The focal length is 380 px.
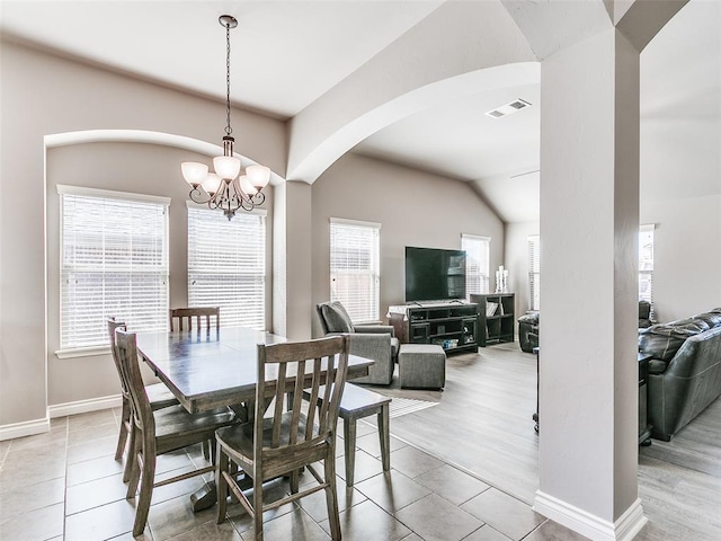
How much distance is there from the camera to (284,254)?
465 cm

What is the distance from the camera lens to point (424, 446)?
2910 millimetres

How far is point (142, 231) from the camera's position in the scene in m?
4.01

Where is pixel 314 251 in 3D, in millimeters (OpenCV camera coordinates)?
(-637, -260, 5316)

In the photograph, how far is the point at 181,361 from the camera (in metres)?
2.36

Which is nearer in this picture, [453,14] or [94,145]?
[453,14]

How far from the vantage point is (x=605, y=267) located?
1.88 m

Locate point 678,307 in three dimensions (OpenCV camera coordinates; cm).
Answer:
(487, 56, 583)

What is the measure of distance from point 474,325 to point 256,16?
5372 millimetres

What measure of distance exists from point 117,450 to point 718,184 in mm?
7574

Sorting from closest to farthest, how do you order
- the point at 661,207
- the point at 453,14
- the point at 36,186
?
the point at 453,14 < the point at 36,186 < the point at 661,207

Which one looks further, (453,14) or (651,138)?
(651,138)

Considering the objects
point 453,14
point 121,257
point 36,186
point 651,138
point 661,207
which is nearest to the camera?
point 453,14

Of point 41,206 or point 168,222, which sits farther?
point 168,222

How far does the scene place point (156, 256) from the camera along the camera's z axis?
4.09 metres

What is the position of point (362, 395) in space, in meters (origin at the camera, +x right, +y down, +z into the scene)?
(0.01, 0.86, 2.63)

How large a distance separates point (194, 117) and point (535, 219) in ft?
21.1

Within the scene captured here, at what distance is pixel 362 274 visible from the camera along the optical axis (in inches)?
230

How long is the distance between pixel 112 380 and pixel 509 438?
12.5ft

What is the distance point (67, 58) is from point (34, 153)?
891 mm

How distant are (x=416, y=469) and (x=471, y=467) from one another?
39 cm

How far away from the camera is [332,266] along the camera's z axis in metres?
5.51

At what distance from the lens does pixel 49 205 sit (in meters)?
3.52
